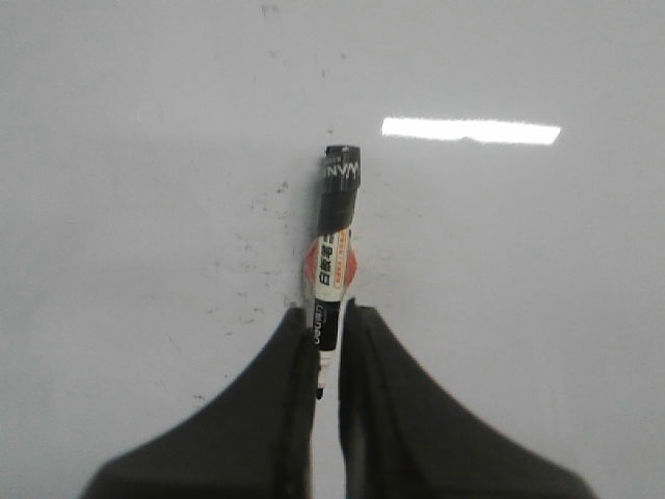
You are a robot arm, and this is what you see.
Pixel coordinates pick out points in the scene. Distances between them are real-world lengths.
Question: Checking: how far is the spot at pixel (100, 346) from the spot at pixel (96, 392)?
Answer: 3.0 cm

Question: I need to know if the spot at pixel (519, 138) is closer than 20 cm to the camera.
Answer: no

Question: How long would a straight line from the spot at pixel (519, 138) to the spot at pixel (198, 205) be?
Answer: 18.8 cm

